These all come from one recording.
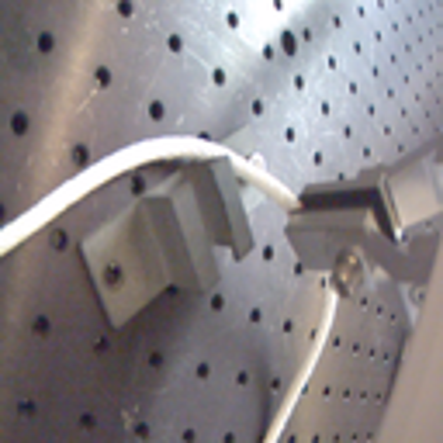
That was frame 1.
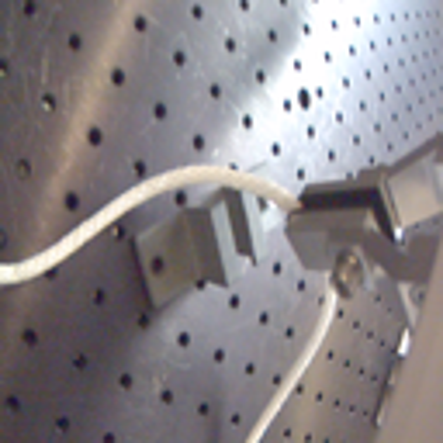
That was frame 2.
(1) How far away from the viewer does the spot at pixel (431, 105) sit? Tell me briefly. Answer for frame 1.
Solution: The depth is 315 mm.
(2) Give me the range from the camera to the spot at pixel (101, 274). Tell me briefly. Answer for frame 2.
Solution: Its depth is about 157 mm.
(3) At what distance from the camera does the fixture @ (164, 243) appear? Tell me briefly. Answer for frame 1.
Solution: About 135 mm.
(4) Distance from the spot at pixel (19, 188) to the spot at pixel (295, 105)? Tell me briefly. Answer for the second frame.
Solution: Approximately 167 mm.
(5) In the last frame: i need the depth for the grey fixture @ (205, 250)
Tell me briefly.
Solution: It's 171 mm away.
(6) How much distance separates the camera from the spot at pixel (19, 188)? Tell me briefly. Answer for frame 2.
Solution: Somewhere near 134 mm.
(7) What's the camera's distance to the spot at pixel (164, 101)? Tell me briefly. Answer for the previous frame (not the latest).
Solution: I'd estimate 144 mm.
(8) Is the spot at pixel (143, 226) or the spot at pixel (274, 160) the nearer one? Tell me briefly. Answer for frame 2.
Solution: That's the spot at pixel (143, 226).
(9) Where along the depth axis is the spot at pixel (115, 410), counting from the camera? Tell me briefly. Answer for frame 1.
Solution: Estimated at 134 mm.
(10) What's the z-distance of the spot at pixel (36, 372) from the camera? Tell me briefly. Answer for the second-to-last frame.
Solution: Maybe 115 mm.
